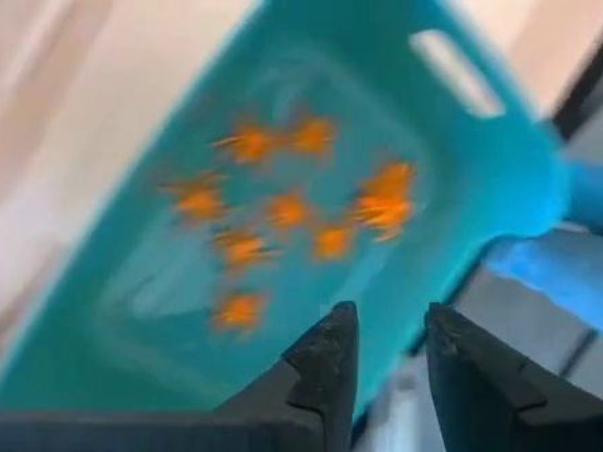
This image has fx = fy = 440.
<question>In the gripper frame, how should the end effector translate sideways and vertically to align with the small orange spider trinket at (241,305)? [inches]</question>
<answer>You'd move 2.7 inches left and 1.9 inches down.</answer>
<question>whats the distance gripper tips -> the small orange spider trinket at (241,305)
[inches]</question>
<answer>It's 5.3 inches.</answer>
